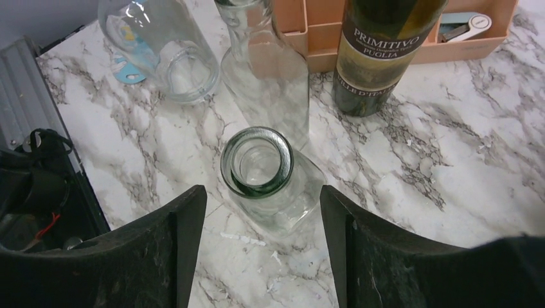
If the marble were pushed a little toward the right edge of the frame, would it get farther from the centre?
Yes
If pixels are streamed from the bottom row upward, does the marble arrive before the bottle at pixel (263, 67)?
Yes
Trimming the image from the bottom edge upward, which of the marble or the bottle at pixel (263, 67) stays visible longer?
The bottle
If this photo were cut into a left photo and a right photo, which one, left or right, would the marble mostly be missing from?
Left
